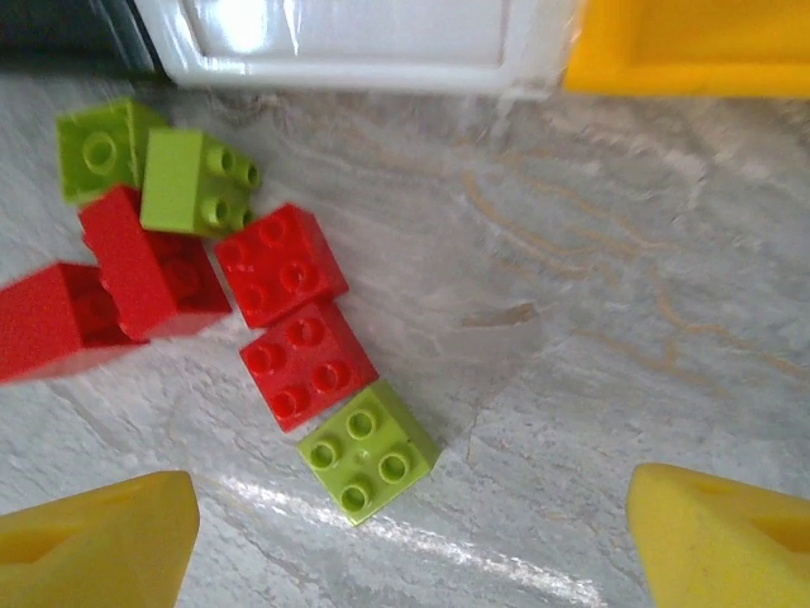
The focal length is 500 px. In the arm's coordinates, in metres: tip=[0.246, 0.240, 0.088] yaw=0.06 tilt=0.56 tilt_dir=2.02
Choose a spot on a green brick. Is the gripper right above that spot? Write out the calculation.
Green brick: at (370, 452)
Where the gripper would land: (462, 425)
Gap right in the picture ≈ -0.025 m
Gap up in the picture ≈ -0.005 m
Picture right, in the arm's axes = (cos(yaw), sin(yaw)) = (cos(0.06), sin(0.06)) = (0.998, 0.060)
Picture up, in the arm's axes = (-sin(yaw), cos(yaw)) = (-0.060, 0.998)
Move = gap right · picture right + gap up · picture up = -0.025 · (0.998, 0.060) + (-0.005) · (-0.060, 0.998) = (-0.025, -0.006) m
Goal = tip + move = (0.246, 0.240) + (-0.025, -0.006) = (0.221, 0.234) m
Length of the move = √((-0.025)² + (-0.006)²) = 0.026 m
Lined up (within 0.02 m)? 0.026 ≥ 0.02, so no
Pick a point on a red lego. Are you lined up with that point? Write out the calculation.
Red lego: at (158, 275)
Where the gripper would land: (462, 425)
Gap right in the picture ≈ -0.089 m
Gap up in the picture ≈ 0.050 m
Picture right, in the arm's axes = (cos(yaw), sin(yaw)) = (cos(0.06), sin(0.06)) = (0.998, 0.060)
Picture up, in the arm's axes = (-sin(yaw), cos(yaw)) = (-0.060, 0.998)
Move = gap right · picture right + gap up · picture up = -0.089 · (0.998, 0.060) + 0.050 · (-0.060, 0.998) = (-0.092, 0.045) m
Goal = tip + move = (0.246, 0.240) + (-0.092, 0.045) = (0.154, 0.285) m
Length of the move = √((-0.092)² + 0.045²) = 0.102 m
Lined up (within 0.02 m)? 0.102 ≥ 0.02, so no
